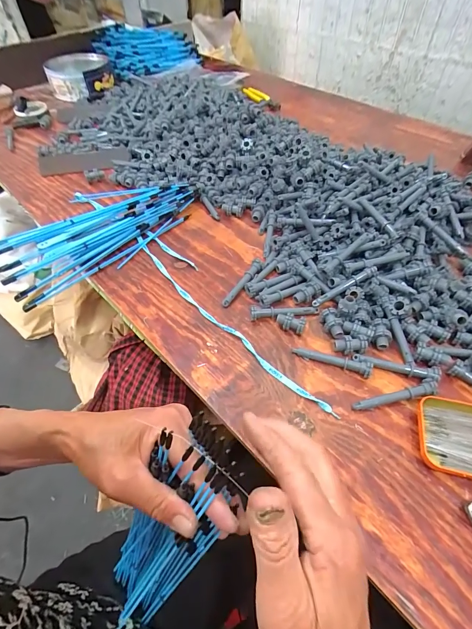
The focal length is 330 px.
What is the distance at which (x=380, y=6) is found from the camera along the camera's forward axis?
1752 mm

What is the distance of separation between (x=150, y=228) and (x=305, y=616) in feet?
1.826

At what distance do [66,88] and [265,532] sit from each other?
1334 millimetres

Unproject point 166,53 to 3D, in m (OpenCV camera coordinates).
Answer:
(-0.288, -1.085, 1.361)

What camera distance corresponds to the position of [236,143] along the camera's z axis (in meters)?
0.650

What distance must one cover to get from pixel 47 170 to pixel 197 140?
35.0cm

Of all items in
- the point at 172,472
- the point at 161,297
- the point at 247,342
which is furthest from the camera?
the point at 161,297

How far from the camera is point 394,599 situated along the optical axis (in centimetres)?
27.4

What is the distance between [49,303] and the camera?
1.260 metres

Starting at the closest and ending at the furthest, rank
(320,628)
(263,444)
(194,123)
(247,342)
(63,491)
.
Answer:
(320,628)
(263,444)
(247,342)
(194,123)
(63,491)

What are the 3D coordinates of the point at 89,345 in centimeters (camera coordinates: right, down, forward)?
(-38.4, 8.2, 85.9)

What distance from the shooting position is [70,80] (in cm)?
101.9

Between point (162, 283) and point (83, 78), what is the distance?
3.094 feet

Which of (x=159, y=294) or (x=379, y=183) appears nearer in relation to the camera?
(x=159, y=294)

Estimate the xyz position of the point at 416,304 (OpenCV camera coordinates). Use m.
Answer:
(0.243, -0.013, 0.441)

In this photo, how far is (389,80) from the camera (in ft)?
6.015

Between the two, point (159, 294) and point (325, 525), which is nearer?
point (325, 525)

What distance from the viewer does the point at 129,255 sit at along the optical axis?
1.790 feet

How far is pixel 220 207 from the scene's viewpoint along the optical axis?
0.630 m

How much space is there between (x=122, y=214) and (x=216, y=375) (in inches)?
13.40

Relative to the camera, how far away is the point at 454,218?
55.4cm

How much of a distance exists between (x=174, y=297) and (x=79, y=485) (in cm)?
88.2
